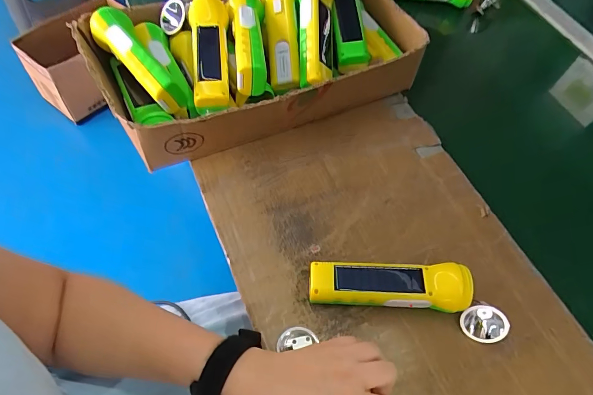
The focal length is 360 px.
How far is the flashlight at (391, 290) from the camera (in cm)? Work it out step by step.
Opposite edges: (308, 286), (474, 287)
Actual span ~ 17.7 cm
Span in the image = sqrt((474 - 308)**2 + (287 - 286)**2) = 166 px
Depth = focal length * actual span / span in the image = 360 * 17.7 / 166 = 38.4 cm
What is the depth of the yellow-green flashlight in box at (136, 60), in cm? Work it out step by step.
Opposite edges: (95, 10), (187, 116)
Actual span ~ 17.2 cm
Span in the image = sqrt((187 - 95)**2 + (116 - 10)**2) = 140 px
Depth = focal length * actual span / span in the image = 360 * 17.2 / 140 = 44.2 cm
